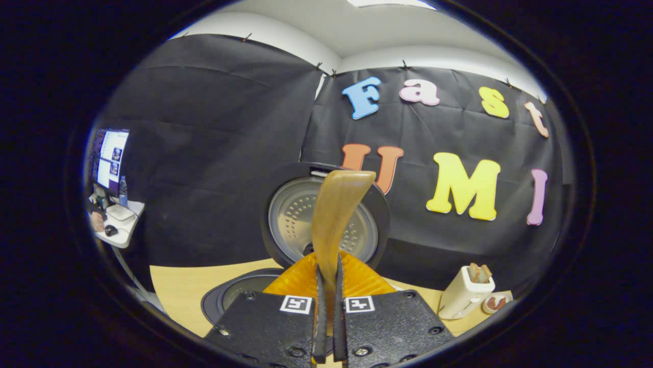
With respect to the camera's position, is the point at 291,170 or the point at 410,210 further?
the point at 410,210

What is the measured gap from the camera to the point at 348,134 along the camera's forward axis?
2.753 ft

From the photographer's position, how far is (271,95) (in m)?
0.846

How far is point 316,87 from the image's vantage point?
1005 millimetres

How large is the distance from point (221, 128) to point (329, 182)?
90.9 cm

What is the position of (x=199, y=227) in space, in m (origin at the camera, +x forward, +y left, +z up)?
(0.670, 0.701, -0.245)

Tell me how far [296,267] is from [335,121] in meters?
0.929

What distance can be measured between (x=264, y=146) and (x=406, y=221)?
0.856 m

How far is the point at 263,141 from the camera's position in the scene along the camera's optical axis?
0.862 metres

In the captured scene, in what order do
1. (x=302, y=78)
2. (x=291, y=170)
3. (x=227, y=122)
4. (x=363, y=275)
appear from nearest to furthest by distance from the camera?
(x=363, y=275)
(x=291, y=170)
(x=227, y=122)
(x=302, y=78)

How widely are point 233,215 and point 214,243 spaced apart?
23.4cm

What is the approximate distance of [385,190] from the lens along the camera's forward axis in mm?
699

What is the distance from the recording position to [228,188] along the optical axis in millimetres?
803

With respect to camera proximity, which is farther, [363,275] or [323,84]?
[323,84]

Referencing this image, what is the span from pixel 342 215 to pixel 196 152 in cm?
87.8

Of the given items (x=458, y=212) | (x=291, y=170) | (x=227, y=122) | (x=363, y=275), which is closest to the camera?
(x=363, y=275)

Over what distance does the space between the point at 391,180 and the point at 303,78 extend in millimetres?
976

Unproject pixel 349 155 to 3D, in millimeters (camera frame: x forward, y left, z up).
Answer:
(812, -110, 187)

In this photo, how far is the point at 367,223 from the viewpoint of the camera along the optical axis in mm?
230

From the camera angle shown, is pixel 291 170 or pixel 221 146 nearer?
pixel 291 170

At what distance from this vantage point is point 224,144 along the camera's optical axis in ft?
2.406

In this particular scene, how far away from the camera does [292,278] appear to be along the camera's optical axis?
0.304ft

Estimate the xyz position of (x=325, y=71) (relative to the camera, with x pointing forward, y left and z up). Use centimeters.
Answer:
(101.8, 1.5, 107.6)
